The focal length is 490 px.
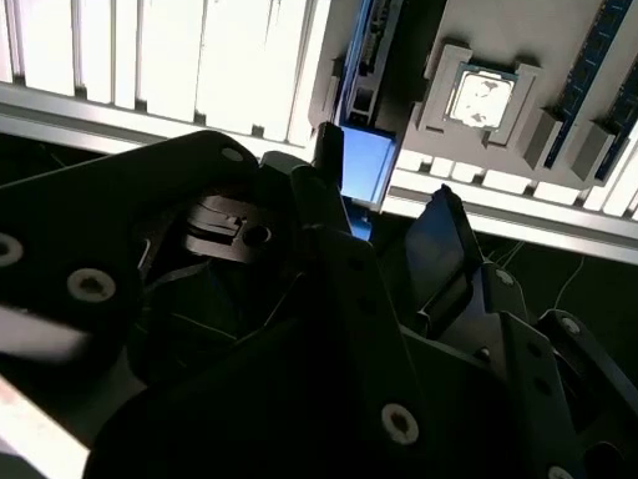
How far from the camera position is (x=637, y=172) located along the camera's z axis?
0.337 metres

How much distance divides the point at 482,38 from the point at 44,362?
292 mm

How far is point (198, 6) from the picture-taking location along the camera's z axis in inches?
11.68

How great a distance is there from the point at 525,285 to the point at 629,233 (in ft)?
3.785

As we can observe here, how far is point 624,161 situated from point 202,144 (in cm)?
33.2

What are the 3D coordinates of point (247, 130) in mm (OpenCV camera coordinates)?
(-49, -75, 338)

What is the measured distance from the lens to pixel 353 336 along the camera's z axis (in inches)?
2.98

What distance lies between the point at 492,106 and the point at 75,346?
0.948 feet

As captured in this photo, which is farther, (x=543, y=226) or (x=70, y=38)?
(x=543, y=226)

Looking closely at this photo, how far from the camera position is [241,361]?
74 millimetres

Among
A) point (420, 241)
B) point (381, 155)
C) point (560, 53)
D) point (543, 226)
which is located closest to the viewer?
point (420, 241)

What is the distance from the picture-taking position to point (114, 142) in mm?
346

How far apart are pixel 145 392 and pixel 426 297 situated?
80 millimetres

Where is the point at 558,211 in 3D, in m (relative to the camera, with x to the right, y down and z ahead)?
(0.179, -0.021, 0.357)

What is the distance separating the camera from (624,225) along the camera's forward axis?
36.1 centimetres

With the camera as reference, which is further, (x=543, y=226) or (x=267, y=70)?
(x=543, y=226)

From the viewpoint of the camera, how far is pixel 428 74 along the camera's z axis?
0.160m

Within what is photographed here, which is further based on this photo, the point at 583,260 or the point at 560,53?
the point at 583,260

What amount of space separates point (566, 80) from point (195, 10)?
0.235 meters

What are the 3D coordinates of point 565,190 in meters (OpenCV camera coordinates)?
(0.179, -0.036, 0.347)

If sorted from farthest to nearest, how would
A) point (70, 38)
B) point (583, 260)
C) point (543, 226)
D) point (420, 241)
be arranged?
point (583, 260) → point (543, 226) → point (70, 38) → point (420, 241)

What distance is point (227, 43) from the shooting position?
0.308 m

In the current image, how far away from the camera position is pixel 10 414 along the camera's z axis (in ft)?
0.217
